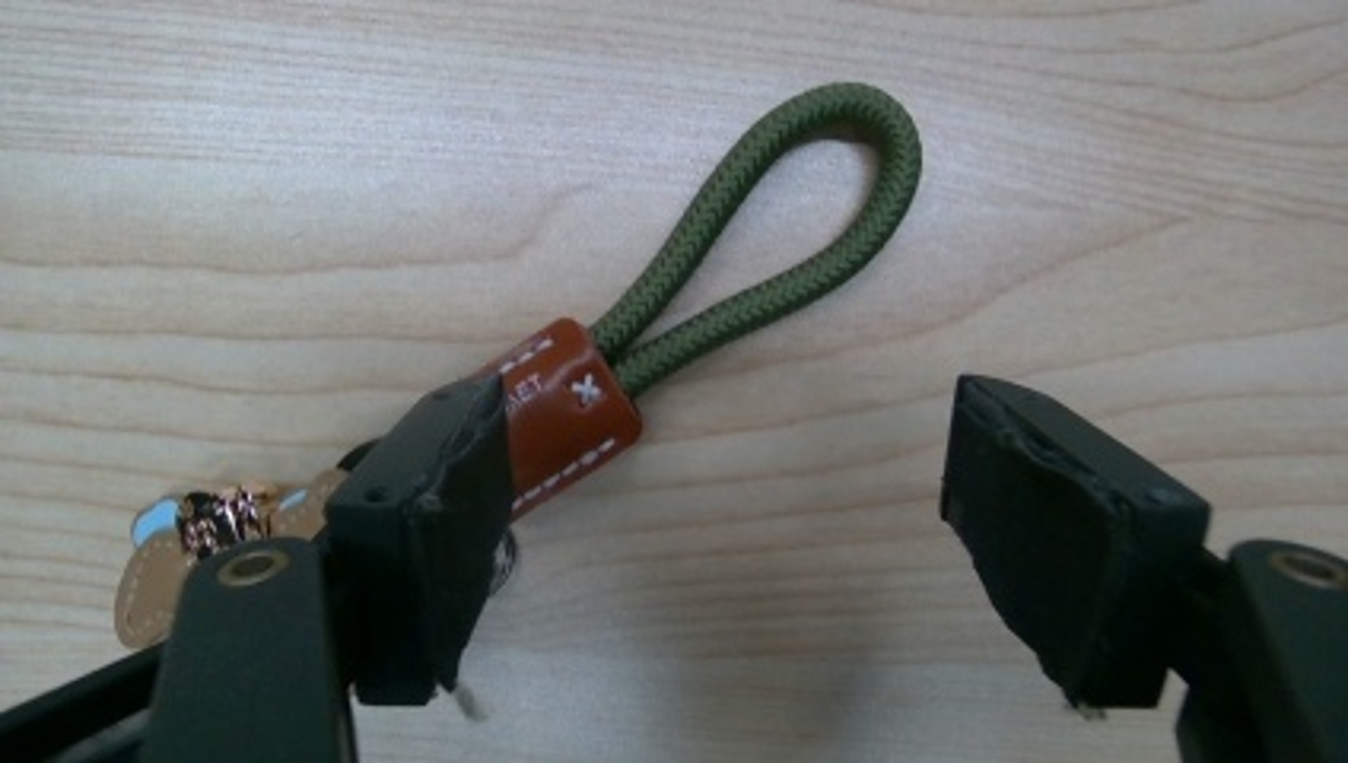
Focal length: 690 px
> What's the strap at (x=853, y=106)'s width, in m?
roughly 0.026 m
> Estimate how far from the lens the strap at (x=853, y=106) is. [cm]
11.5 cm, roughly.
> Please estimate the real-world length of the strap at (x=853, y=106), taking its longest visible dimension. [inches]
Best guess, 2.6 in.
